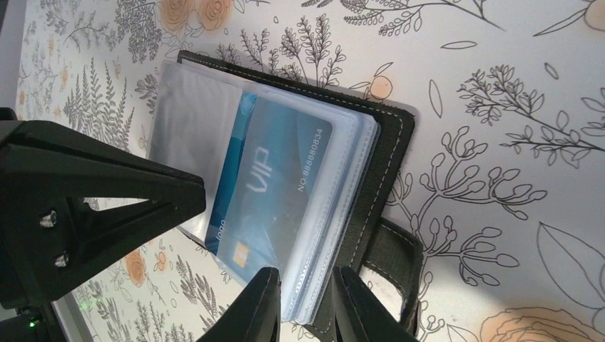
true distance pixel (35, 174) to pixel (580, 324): 182 mm
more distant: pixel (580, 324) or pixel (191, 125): pixel (191, 125)
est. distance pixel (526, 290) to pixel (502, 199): 29 mm
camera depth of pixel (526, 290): 94 mm
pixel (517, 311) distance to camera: 95 mm
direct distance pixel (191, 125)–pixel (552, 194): 161 mm
